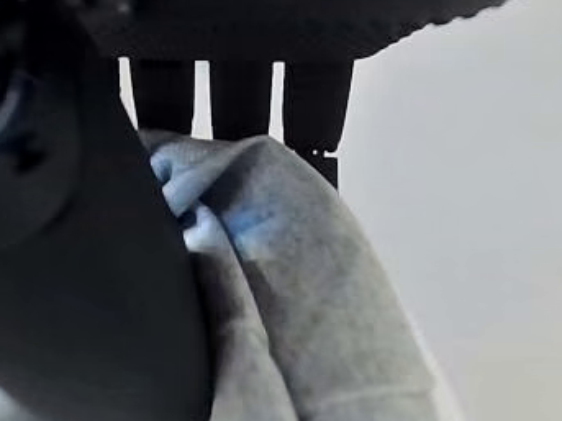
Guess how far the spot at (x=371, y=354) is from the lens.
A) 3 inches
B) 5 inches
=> A
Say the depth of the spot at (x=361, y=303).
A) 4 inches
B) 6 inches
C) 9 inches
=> A
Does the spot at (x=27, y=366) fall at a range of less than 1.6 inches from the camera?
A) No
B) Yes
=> A
